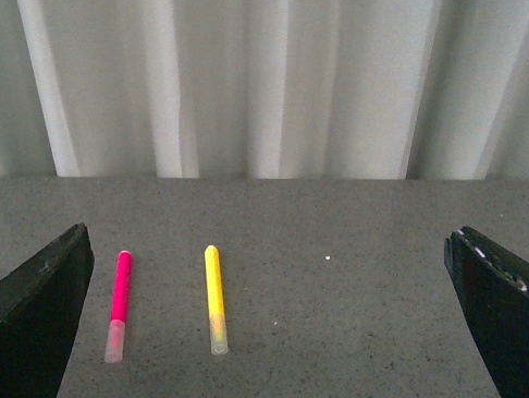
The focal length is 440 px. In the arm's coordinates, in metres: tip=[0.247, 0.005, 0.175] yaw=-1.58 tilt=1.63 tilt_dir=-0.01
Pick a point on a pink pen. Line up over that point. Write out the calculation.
Pink pen: pixel (121, 293)
Spot straight below the gripper: below the picture
Offset right in the picture ≈ -0.125 m
Offset up in the picture ≈ 0.244 m
Picture right, in the arm's axes = (cos(yaw), sin(yaw)) = (cos(-1.58), sin(-1.58)) = (-0.009, -1.000)
Picture up, in the arm's axes = (-sin(yaw), cos(yaw)) = (1.000, -0.009)
Move = offset right × picture right + offset up × picture up = -0.125 × (-0.009, -1.000) + 0.244 × (1.000, -0.009) = (0.245, 0.123) m
New position = tip + move = (0.247, 0.005) + (0.245, 0.123) = (0.492, 0.128) m
Length of the move = √(0.245² + 0.123²) = 0.274 m
Lined up before moving (within 0.02 m)? 0.274 ≥ 0.02, so no
